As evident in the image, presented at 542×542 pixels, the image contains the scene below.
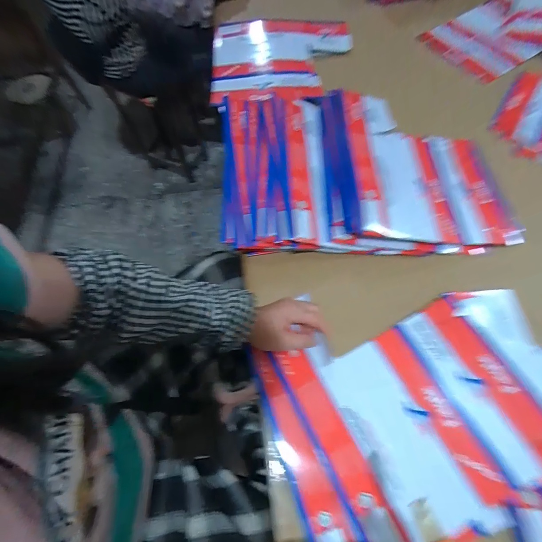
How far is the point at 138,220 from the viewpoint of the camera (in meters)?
1.49

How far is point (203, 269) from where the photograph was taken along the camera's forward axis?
0.50 m

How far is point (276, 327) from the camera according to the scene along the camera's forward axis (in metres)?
0.39

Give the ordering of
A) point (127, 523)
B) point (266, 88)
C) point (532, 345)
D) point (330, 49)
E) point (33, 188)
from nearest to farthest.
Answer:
point (127, 523) < point (532, 345) < point (266, 88) < point (330, 49) < point (33, 188)

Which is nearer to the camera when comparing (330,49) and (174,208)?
(330,49)

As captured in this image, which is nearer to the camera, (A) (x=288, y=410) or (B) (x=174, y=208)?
(A) (x=288, y=410)

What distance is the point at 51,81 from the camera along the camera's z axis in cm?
186.7

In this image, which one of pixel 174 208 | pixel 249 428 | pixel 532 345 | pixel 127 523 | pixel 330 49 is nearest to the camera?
pixel 127 523

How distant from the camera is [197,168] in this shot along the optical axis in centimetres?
161.4

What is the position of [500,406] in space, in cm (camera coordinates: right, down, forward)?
(30.5, 18.0, 38.0)

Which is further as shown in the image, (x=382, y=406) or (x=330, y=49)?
(x=330, y=49)

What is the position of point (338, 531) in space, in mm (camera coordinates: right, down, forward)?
(81, 313, 344)

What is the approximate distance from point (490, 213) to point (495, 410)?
0.34 m

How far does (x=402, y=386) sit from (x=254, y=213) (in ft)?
1.16

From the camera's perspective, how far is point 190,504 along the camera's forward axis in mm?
405

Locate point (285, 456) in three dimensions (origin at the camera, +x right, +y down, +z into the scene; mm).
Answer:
(20, 252, 388)

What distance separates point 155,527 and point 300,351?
0.29 meters

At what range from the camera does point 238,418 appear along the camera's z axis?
0.67 m

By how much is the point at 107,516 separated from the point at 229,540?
0.17 meters

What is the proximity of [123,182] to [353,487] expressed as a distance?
5.584ft

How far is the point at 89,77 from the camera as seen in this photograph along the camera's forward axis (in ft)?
3.35

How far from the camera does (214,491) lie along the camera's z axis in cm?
42.7

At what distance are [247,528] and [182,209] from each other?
1344mm
